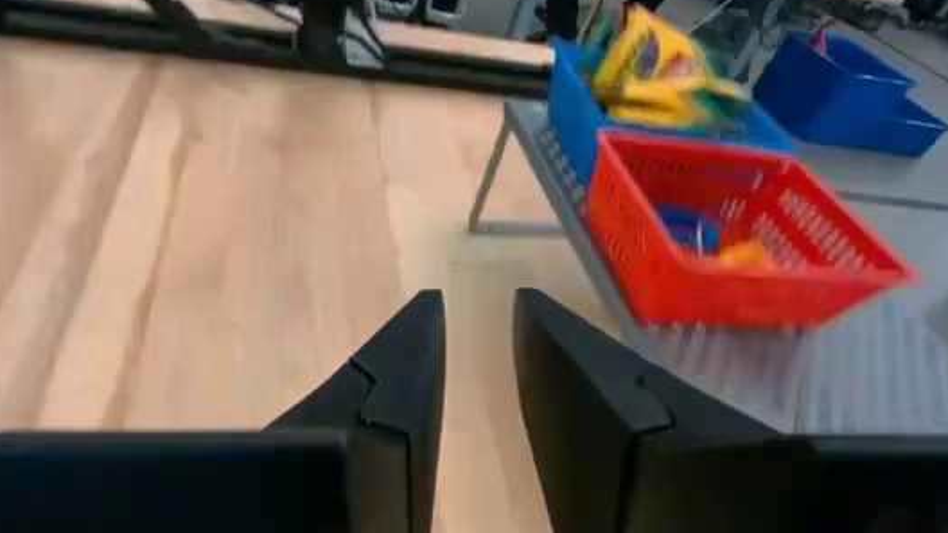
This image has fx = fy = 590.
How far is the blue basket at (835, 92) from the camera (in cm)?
278.3
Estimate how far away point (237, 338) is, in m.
0.408
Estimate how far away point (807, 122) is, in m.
2.881
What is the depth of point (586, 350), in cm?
7.8
